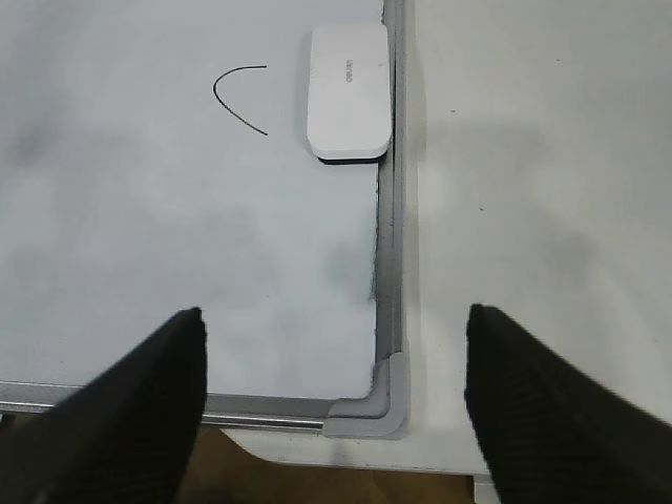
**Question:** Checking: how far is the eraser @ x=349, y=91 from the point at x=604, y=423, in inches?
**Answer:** 13.9 in

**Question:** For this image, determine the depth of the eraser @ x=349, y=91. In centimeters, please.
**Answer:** 39.8 cm

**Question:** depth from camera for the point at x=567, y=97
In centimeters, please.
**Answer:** 42.2 cm

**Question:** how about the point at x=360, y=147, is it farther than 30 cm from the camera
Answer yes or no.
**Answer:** Yes

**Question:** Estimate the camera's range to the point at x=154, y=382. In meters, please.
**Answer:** 0.088 m

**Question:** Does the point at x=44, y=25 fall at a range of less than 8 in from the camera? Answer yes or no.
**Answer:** No

